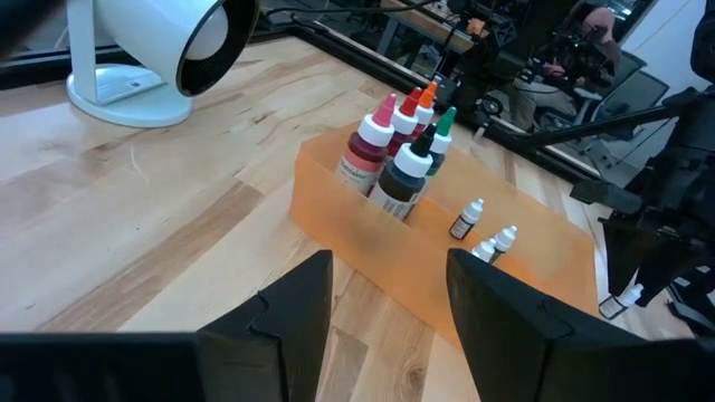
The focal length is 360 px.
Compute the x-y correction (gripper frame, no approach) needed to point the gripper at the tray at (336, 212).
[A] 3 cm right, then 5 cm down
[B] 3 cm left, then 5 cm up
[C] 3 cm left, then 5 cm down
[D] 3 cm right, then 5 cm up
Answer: [C]
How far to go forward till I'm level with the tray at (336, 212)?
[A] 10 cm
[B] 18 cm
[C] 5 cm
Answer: [B]
